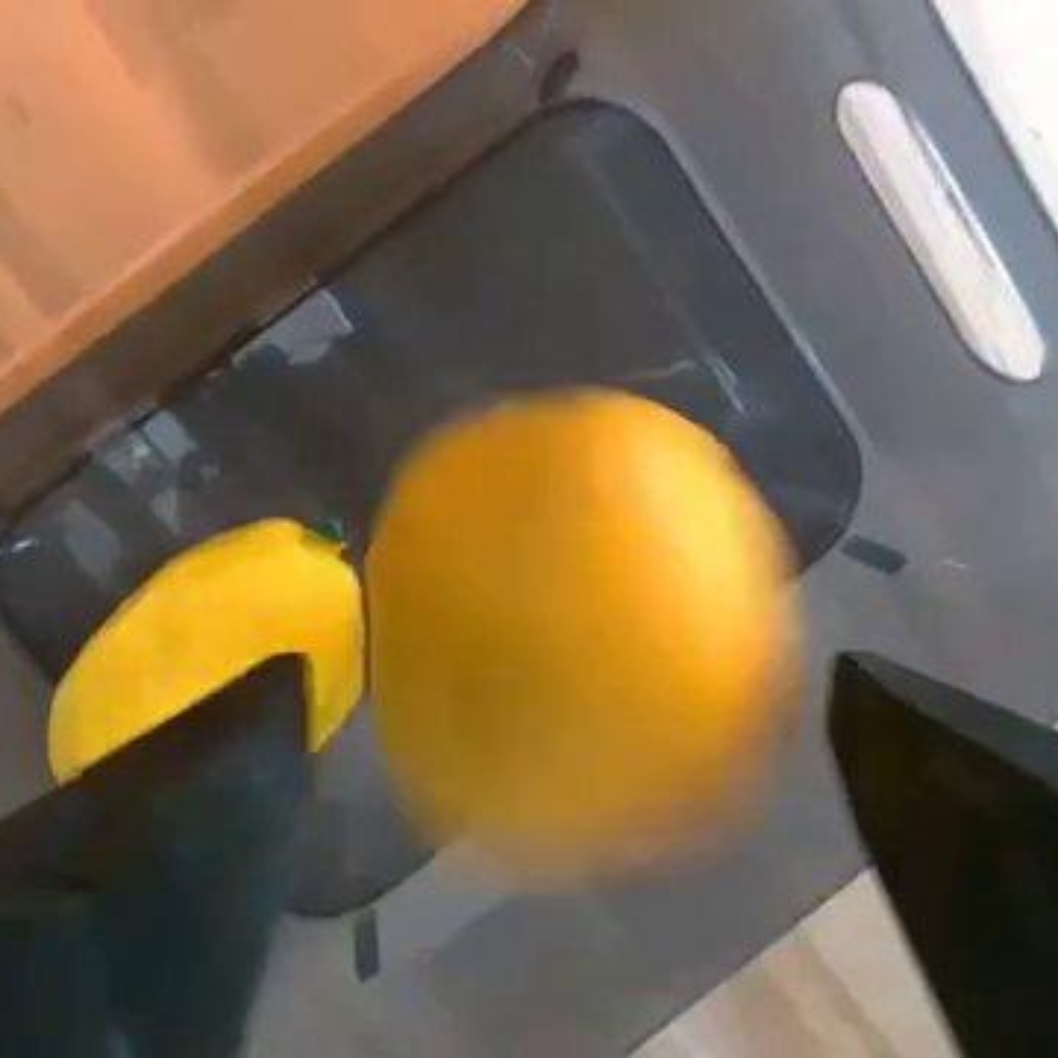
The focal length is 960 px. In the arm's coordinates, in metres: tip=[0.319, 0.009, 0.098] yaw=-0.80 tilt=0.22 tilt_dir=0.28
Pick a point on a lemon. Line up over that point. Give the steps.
Lemon: at (577, 630)
Where the gripper would land: (574, 655)
Offset right in the image ≈ 0.000 m
Offset up in the image ≈ 0.003 m
Image right, in the arm's axes = (cos(yaw), sin(yaw)) = (cos(-0.80), sin(-0.80)) = (0.697, -0.717)
Image up, in the arm's axes = (-sin(yaw), cos(yaw)) = (0.717, 0.697)
Move = offset right · image right + offset up · image up = 0.000 · (0.697, -0.717) + 0.003 · (0.717, 0.697) = (0.002, 0.002) m
Goal = tip + move = (0.319, 0.009) + (0.002, 0.002) = (0.321, 0.011) m
Length of the move = √(0.002² + 0.002²) = 0.003 m
Lined up before the move (within 0.02 m)? 0.003 < 0.02, so yes
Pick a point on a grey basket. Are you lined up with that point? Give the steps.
Grey basket: at (1012, 504)
Where the gripper would land: (574, 655)
Offset right in the image ≈ 0.126 m
Offset up in the image ≈ 0.005 m
Image right, in the arm's axes = (cos(yaw), sin(yaw)) = (cos(-0.80), sin(-0.80)) = (0.697, -0.717)
Image up, in the arm's axes = (-sin(yaw), cos(yaw)) = (0.717, 0.697)
Move = offset right · image right + offset up · image up = 0.126 · (0.697, -0.717) + 0.005 · (0.717, 0.697) = (0.091, -0.087) m
Goal = tip + move = (0.319, 0.009) + (0.091, -0.087) = (0.410, -0.078) m
Length of the move = √(0.091² + (-0.087)²) = 0.126 m
Lined up (within 0.02 m)? 0.126 ≥ 0.02, so no
